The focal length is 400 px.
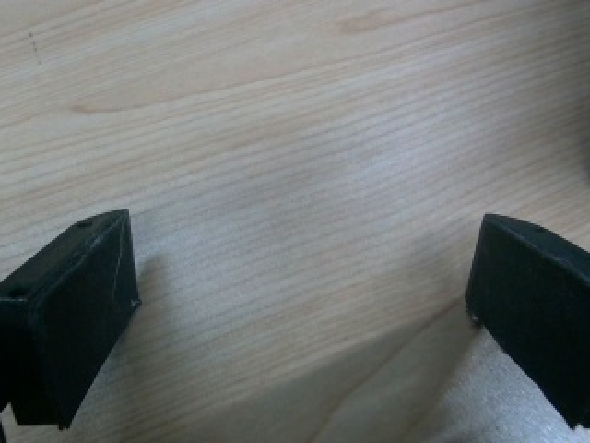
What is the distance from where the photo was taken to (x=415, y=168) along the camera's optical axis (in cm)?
11.7

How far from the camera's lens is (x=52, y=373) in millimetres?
60

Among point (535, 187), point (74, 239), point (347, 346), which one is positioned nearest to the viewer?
point (74, 239)

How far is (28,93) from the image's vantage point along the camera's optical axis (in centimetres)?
11.9

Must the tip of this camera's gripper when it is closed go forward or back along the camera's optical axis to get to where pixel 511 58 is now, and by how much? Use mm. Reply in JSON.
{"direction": "forward", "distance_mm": 22}

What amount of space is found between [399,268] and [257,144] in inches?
2.07

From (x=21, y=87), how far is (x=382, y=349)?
5.19 inches

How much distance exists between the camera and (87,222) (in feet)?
0.266

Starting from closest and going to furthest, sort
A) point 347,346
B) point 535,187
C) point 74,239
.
point 74,239 → point 347,346 → point 535,187

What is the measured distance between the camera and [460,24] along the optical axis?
141 millimetres

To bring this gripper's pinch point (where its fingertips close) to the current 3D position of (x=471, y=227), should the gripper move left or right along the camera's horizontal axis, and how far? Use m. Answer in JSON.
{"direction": "right", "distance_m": 0.046}

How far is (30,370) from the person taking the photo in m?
0.058

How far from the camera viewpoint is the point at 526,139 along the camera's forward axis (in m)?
0.124

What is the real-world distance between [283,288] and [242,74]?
0.230 ft

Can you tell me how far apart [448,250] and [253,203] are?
53mm

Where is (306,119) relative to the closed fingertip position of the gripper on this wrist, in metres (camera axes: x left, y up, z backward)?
(-0.002, 0.039, -0.008)

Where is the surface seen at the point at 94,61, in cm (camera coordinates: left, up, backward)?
(6.5, 5.2, -12.5)

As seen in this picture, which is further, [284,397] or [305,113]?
[305,113]

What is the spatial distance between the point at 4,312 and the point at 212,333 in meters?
0.048

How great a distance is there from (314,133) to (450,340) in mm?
66

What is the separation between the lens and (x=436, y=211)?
0.112m

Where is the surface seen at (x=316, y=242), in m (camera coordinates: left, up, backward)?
(-0.005, -0.006, -0.106)

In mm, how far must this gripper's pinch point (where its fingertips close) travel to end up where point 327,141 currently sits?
33

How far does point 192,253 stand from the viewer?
0.103 meters

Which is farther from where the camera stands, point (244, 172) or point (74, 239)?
point (244, 172)

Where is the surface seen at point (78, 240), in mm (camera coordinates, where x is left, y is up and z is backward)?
(41, -4, -72)

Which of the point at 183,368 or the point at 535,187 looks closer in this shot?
the point at 183,368
